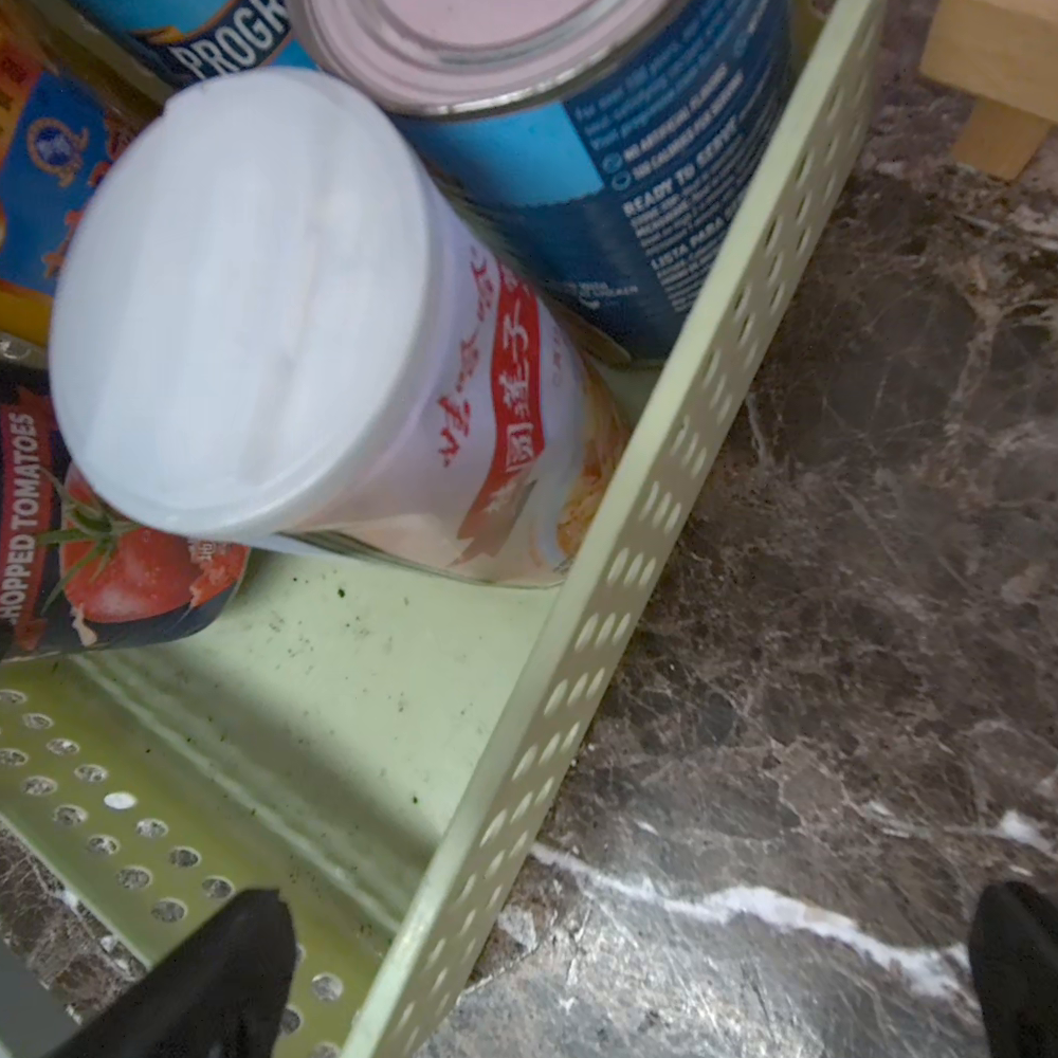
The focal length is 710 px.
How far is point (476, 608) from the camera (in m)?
0.218
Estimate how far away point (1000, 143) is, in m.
0.185
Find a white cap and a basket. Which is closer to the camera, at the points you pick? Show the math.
White cap: pixel (244, 301), depth ≈ 9.8 cm
Basket: pixel (336, 750), depth ≈ 22.7 cm
Comparison: 9.8 < 22.7
Closer to the camera: white cap
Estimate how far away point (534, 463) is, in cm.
14.0
